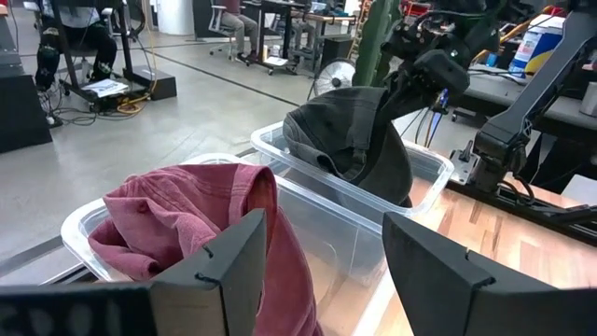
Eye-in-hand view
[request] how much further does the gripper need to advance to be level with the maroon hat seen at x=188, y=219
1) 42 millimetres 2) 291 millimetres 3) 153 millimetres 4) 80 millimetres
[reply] 4
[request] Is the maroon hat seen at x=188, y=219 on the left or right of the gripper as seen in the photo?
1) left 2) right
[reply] 1
